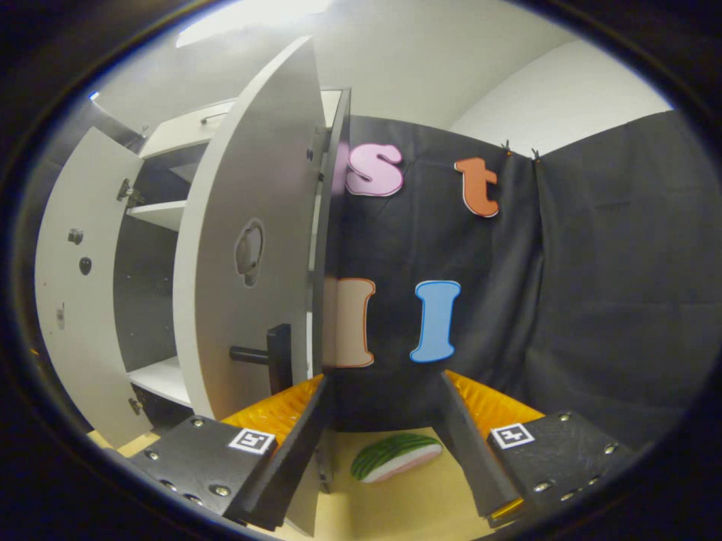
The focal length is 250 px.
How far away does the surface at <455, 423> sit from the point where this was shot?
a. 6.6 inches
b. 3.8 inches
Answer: b
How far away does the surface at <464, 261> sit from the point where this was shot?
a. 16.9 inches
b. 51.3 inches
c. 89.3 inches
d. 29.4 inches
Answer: d
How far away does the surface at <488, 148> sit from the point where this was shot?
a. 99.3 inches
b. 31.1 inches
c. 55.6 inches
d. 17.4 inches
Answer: b
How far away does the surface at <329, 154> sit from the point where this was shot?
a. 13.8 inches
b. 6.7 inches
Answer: a
